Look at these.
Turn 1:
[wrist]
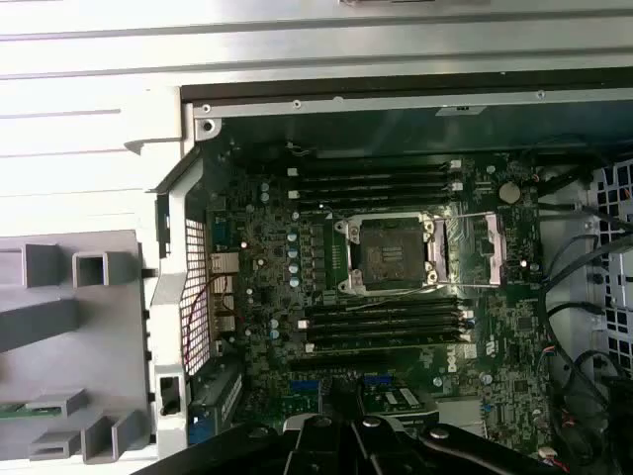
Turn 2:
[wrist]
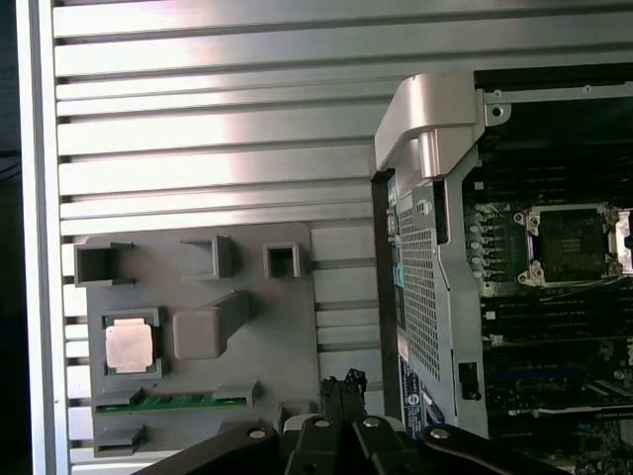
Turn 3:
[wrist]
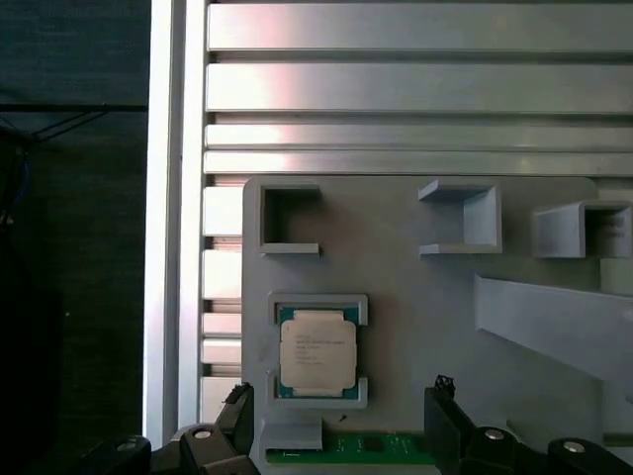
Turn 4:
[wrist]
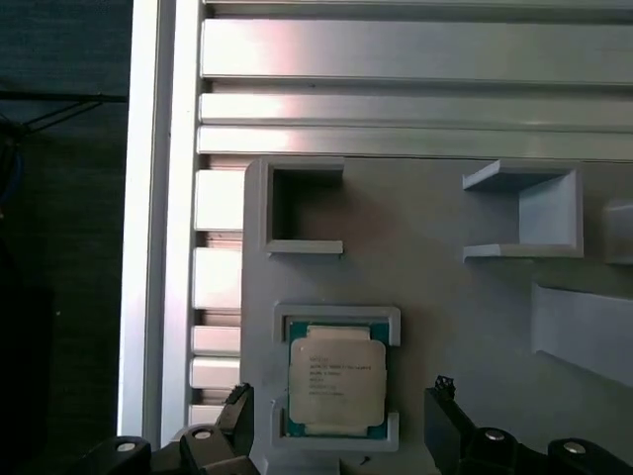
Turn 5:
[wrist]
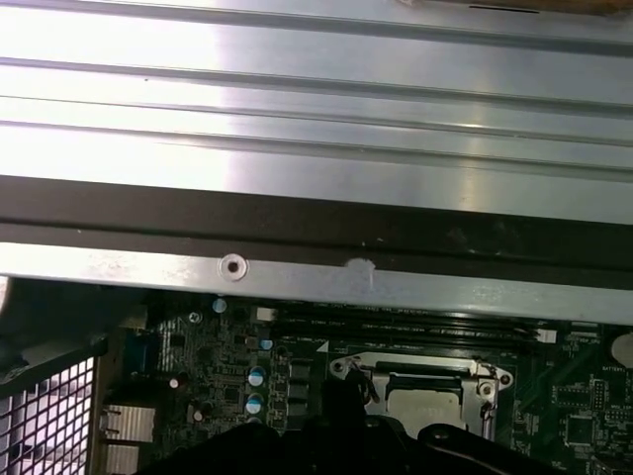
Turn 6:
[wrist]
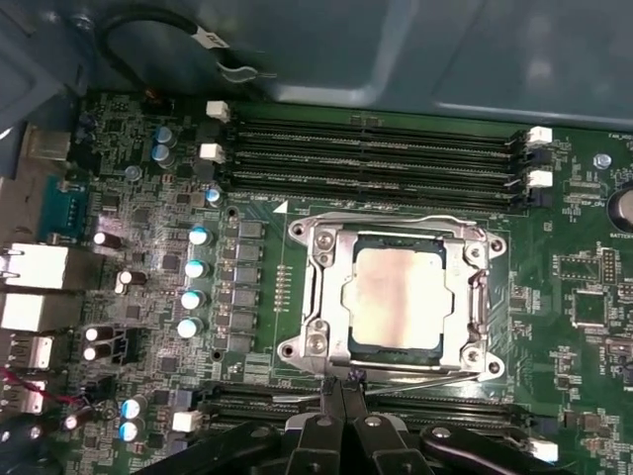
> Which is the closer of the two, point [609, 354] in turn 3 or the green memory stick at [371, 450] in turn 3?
Point [609, 354] in turn 3 is the nearer one.
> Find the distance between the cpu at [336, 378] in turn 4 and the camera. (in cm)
It's roughly 17.4 centimeters from the lens.
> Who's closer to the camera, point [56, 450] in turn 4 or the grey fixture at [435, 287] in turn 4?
That would be the grey fixture at [435, 287] in turn 4.
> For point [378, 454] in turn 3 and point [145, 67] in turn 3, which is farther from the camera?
Point [145, 67] in turn 3 is further.
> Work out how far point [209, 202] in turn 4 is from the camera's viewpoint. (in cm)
20.1 centimeters from the camera.
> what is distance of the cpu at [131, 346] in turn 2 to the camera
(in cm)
About 35.8 centimeters.
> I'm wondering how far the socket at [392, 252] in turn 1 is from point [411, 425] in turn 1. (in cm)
I'd say 14.5 centimeters.
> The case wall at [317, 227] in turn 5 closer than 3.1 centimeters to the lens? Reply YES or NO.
NO.
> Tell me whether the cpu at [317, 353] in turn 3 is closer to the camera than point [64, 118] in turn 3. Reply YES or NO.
YES.
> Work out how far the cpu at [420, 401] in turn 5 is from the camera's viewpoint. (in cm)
The cpu at [420, 401] in turn 5 sits about 21.2 centimeters away.
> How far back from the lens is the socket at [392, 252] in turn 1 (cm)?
I'd estimate 36.2 centimeters.
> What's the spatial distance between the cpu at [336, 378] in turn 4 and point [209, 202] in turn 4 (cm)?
Straight line: 10.7 centimeters.
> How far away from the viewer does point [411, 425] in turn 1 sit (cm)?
Depth: 29.1 centimeters.
